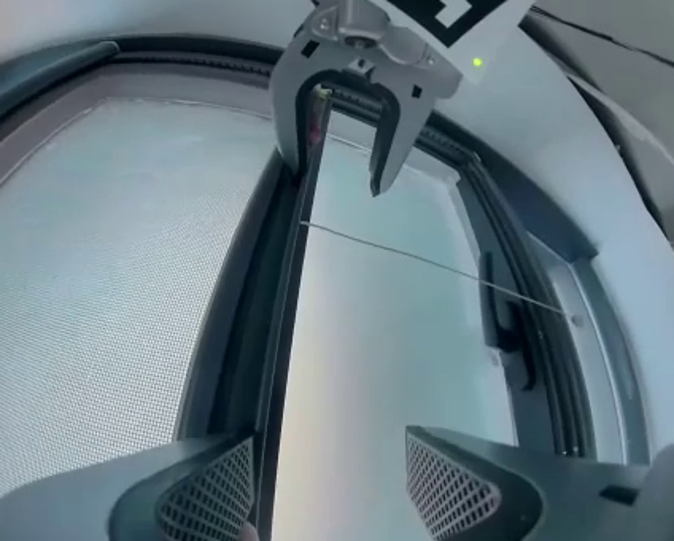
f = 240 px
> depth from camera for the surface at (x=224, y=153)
12.3 inches
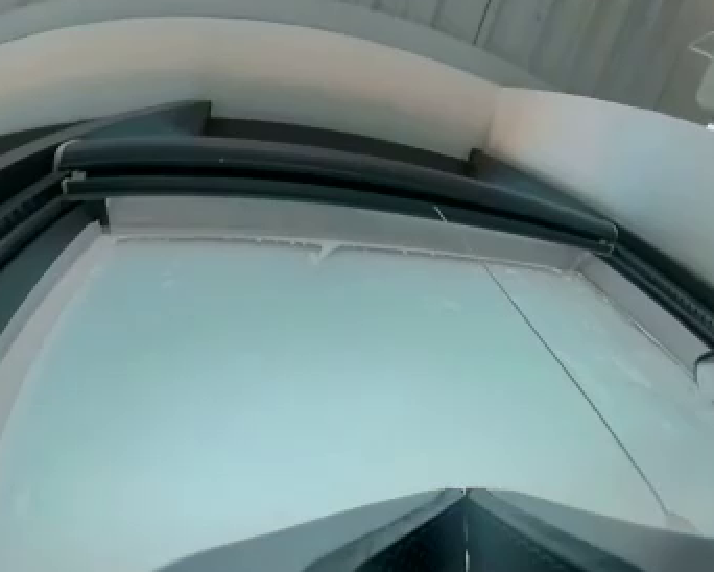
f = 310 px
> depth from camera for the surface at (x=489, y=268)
17.8 inches
